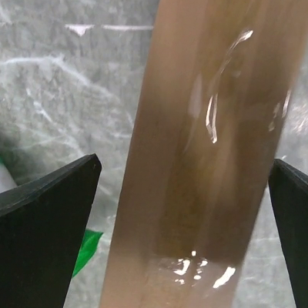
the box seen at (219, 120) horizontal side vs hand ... right
